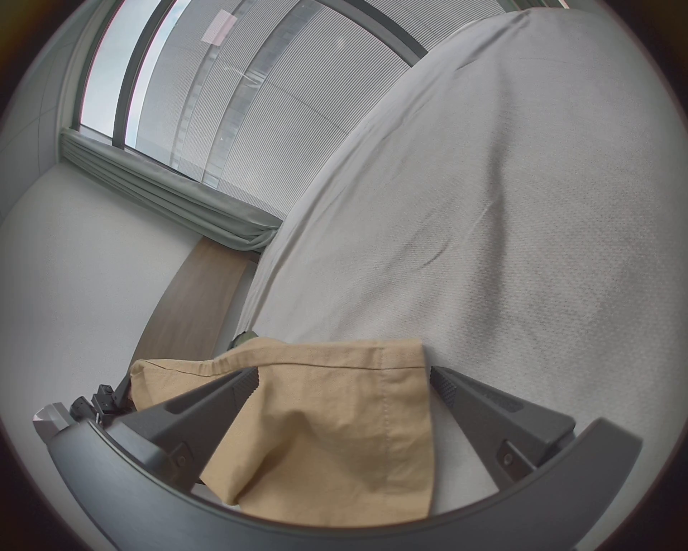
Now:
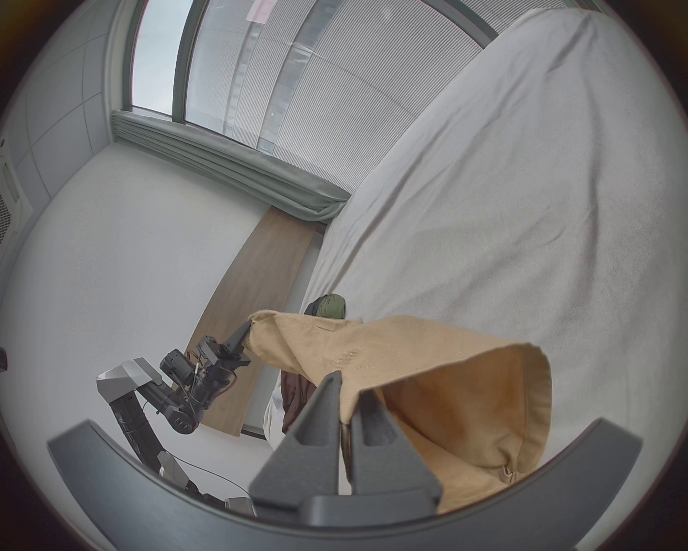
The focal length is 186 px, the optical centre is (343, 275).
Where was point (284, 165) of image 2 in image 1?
[214, 193]
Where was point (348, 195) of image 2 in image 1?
[280, 222]
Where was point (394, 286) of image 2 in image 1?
[287, 324]
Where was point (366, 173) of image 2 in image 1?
[297, 199]
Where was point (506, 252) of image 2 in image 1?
[375, 282]
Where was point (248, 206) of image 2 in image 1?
[179, 236]
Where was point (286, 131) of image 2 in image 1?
[218, 157]
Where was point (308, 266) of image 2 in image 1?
[242, 298]
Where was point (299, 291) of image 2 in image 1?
[232, 325]
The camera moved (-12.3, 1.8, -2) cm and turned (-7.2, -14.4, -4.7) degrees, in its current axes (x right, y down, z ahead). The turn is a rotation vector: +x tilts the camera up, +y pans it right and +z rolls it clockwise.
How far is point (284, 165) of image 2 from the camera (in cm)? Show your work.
In image 1: (214, 193)
Lens distortion: too large to triangulate
Depth by eye ≈ 111.8 cm
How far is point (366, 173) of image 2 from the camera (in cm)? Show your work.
In image 1: (297, 199)
Lens distortion: too large to triangulate
Depth by eye ≈ 118.8 cm
